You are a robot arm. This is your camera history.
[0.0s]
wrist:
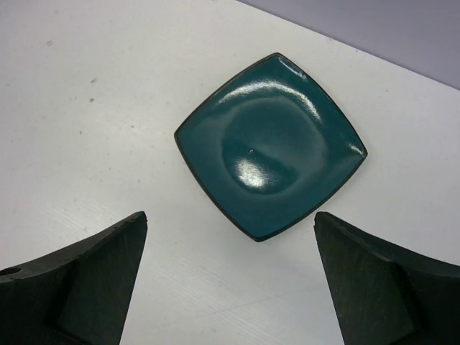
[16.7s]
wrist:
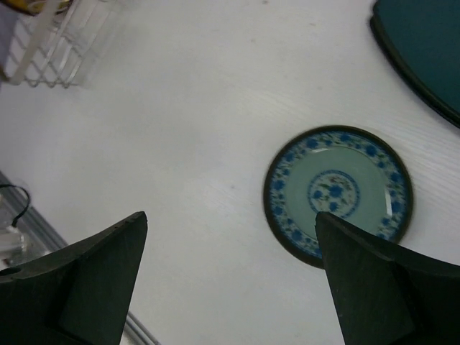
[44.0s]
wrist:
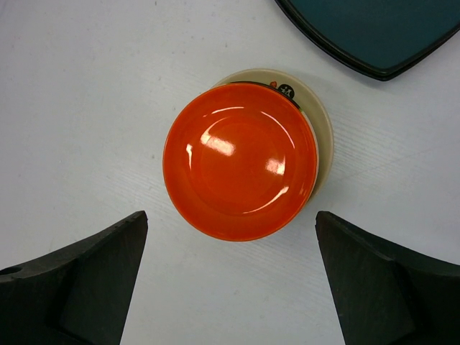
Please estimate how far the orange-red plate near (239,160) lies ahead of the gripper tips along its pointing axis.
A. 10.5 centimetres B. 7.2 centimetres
A.
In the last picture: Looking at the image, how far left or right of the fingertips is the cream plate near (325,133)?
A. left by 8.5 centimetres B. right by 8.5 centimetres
B.
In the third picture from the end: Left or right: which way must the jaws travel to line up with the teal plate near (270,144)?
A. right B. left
A.
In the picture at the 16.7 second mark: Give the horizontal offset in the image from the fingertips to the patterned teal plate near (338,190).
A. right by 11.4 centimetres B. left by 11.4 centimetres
A.
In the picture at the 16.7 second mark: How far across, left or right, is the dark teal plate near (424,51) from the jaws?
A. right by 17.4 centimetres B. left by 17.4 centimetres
A.
